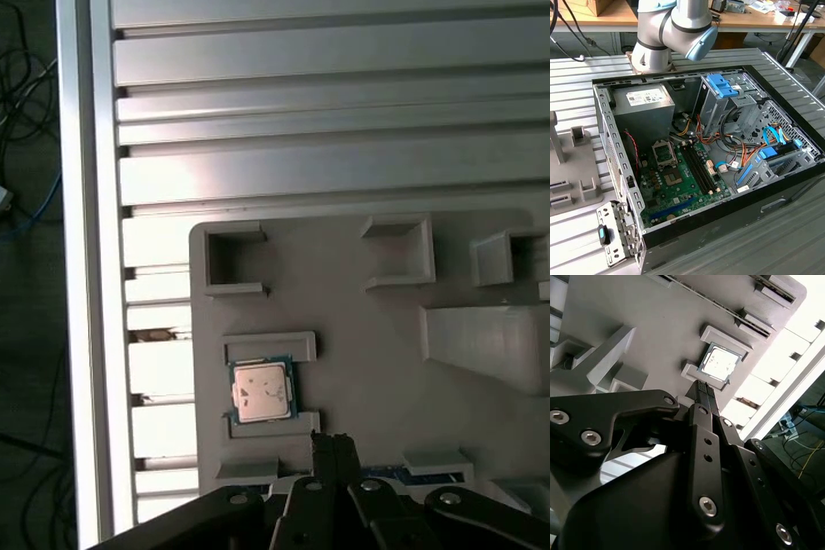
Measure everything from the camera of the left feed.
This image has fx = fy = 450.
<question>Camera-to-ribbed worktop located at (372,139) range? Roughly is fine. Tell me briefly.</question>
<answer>Close to 29 centimetres.</answer>
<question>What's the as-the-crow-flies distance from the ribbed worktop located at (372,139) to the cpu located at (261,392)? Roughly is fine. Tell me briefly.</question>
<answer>~17 centimetres</answer>
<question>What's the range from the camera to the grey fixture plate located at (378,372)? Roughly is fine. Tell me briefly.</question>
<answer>Looks like 27 centimetres.</answer>
